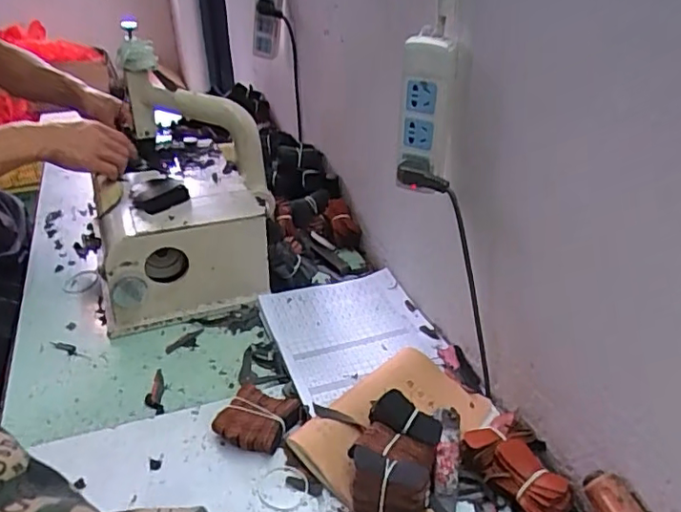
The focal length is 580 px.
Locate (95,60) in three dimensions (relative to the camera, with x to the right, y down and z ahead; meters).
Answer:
(-1.091, -0.870, 2.593)

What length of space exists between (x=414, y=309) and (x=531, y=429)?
0.836ft

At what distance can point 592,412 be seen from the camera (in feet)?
1.70

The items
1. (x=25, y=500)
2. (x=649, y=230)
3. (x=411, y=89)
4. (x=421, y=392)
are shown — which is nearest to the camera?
(x=25, y=500)

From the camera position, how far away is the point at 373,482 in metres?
0.53

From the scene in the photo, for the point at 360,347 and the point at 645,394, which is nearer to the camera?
the point at 645,394

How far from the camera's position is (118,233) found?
2.568 feet

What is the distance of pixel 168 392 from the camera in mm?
711

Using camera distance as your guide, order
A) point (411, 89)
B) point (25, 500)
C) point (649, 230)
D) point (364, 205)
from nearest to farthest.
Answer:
point (25, 500) < point (649, 230) < point (411, 89) < point (364, 205)

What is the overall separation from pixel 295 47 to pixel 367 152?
0.28m

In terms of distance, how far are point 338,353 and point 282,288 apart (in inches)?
6.48

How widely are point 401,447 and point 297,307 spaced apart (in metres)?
0.33

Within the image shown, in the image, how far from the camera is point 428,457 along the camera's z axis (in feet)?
1.82

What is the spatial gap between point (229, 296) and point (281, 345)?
13.1cm

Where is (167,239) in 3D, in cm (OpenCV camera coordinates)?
(-22.7, -2.2, 76.4)

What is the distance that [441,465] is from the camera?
1.916ft

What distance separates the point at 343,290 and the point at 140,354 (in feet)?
0.98

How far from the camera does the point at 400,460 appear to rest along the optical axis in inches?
21.54

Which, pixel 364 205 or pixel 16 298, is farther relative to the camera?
pixel 364 205

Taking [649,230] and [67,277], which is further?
[67,277]

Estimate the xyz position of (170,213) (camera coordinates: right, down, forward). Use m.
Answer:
(-0.233, -0.058, 0.796)

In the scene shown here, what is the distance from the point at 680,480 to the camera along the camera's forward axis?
439mm

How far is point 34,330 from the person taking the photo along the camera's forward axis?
2.608ft
